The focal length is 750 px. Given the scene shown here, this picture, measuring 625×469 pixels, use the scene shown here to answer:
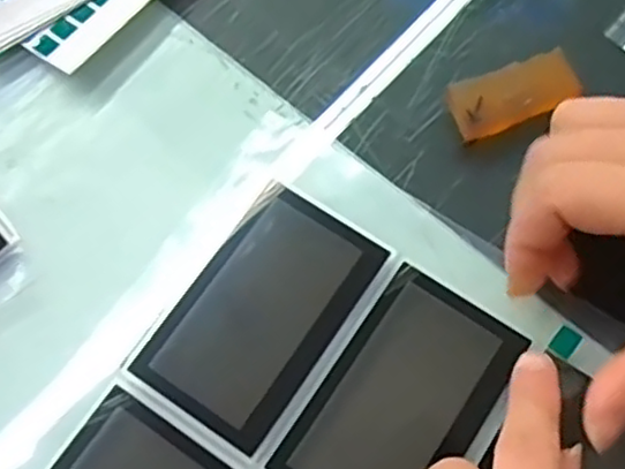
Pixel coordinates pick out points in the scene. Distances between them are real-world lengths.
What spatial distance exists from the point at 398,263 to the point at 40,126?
15.0 cm

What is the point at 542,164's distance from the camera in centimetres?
23.9

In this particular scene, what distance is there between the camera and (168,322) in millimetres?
267

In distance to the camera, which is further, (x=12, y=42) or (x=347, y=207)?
(x=12, y=42)

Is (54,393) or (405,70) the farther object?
(405,70)

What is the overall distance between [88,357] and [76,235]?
4.7 centimetres

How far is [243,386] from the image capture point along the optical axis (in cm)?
25.7

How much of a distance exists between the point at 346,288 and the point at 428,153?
6.1cm

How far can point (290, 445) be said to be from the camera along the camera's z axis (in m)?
0.250

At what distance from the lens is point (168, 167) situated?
294 mm

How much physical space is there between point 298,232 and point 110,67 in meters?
0.108

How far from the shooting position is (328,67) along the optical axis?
0.991 feet

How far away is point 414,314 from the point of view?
264mm

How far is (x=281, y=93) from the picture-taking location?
0.989ft

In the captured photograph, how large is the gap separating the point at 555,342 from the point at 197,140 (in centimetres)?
15.4

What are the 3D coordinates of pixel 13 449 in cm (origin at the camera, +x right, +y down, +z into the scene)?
(-9.9, 7.1, 25.3)

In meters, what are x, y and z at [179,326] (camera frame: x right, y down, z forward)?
(-0.046, 0.032, 0.266)

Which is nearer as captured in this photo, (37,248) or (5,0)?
(37,248)

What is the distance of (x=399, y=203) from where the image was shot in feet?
0.918

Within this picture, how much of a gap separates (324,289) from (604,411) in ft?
0.332

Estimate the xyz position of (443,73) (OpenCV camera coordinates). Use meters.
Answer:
(0.051, -0.063, 0.291)
